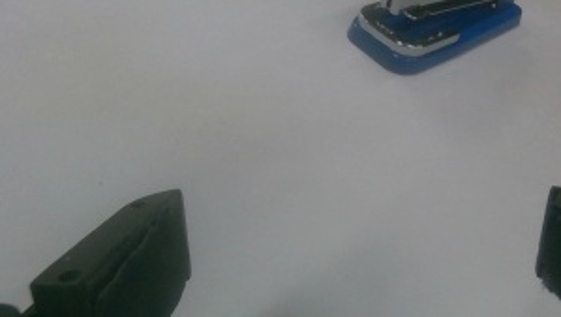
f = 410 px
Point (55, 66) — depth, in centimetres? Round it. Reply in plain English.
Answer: Seen from the camera, point (55, 66) lies at a depth of 23 cm.
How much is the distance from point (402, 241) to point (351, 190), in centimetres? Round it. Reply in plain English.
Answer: Between point (402, 241) and point (351, 190), the distance is 3 cm.
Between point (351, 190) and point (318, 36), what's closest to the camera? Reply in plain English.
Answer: From the camera's viewpoint, the closer of point (351, 190) and point (318, 36) is point (351, 190).
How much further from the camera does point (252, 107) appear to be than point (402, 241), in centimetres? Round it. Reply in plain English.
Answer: Point (252, 107) is farther from the camera than point (402, 241) by 5 cm.
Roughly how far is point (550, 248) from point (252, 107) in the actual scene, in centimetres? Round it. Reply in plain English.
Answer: From point (550, 248) to point (252, 107) it is 16 cm.
